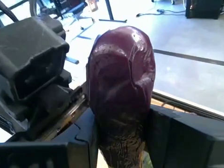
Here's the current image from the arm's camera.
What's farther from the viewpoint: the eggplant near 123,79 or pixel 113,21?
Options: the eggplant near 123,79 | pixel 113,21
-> pixel 113,21
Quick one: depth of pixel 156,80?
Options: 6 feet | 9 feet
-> 6 feet
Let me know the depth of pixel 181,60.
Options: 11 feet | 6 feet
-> 6 feet
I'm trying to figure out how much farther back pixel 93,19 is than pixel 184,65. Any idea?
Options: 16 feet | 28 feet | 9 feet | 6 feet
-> 6 feet
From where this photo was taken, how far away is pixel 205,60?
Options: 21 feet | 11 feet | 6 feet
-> 6 feet
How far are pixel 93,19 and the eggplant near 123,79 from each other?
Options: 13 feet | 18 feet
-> 13 feet
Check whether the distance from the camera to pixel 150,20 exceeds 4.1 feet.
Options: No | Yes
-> Yes
